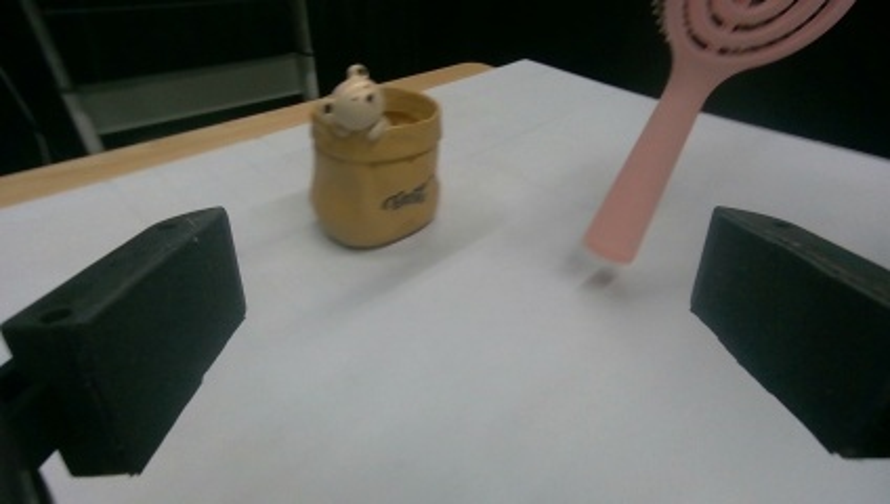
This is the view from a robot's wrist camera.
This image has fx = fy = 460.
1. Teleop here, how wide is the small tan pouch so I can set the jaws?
2.9 inches
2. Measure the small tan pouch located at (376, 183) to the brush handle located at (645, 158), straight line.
5.6 inches
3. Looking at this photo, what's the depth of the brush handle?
9.0 inches
